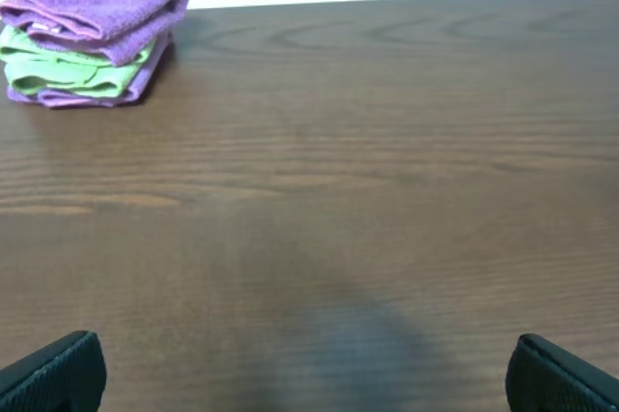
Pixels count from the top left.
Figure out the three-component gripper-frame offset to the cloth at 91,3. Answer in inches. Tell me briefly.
Move 7.1 in left, 2.3 in up and 13.4 in forward.
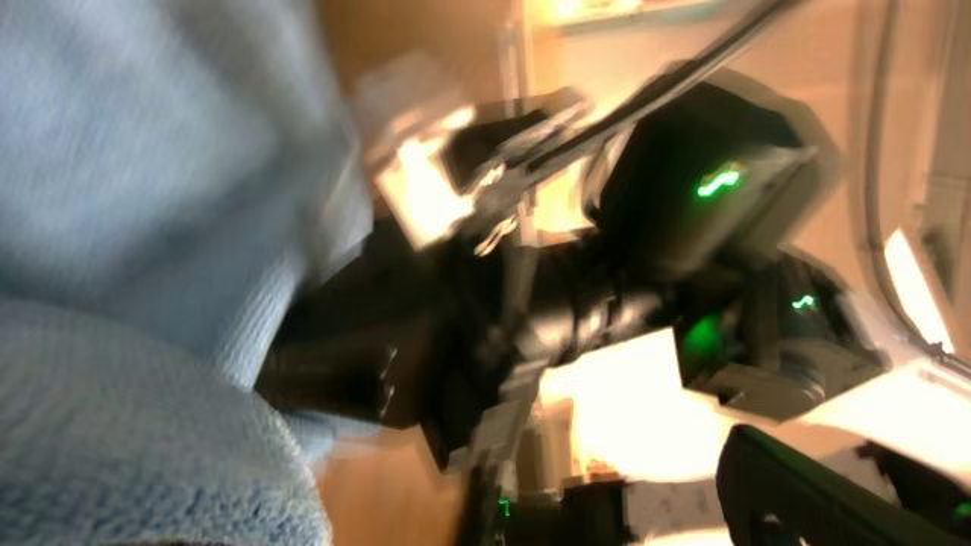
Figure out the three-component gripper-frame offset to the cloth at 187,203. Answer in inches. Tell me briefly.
Move 4.0 in left, 0.8 in up and 3.5 in forward.
